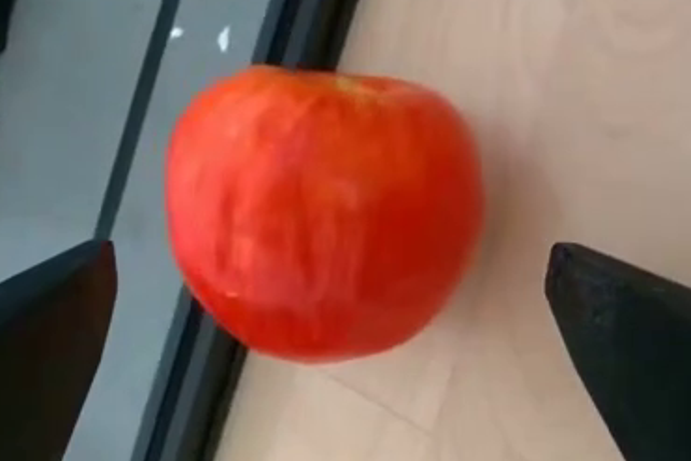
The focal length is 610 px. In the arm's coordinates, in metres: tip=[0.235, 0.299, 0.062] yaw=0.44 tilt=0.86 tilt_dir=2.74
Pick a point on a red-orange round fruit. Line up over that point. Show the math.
Red-orange round fruit: at (322, 213)
Where the gripper would land: (369, 273)
Error right in the picture ≈ -0.005 m
Error up in the picture ≈ 0.011 m
Picture right, in the arm's axes = (cos(yaw), sin(yaw)) = (cos(0.44), sin(0.44)) = (0.905, 0.426)
Picture up, in the arm's axes = (-sin(yaw), cos(yaw)) = (-0.426, 0.905)
Move = error right × picture right + error up × picture up = -0.005 × (0.905, 0.426) + 0.011 × (-0.426, 0.905) = (-0.009, 0.008) m
New position = tip + move = (0.235, 0.299) + (-0.009, 0.008) = (0.226, 0.307) m
Distance to move = √((-0.009)² + 0.008²) = 0.012 m
Lined up to begin with (within 0.02 m)? 0.012 < 0.02, so yes
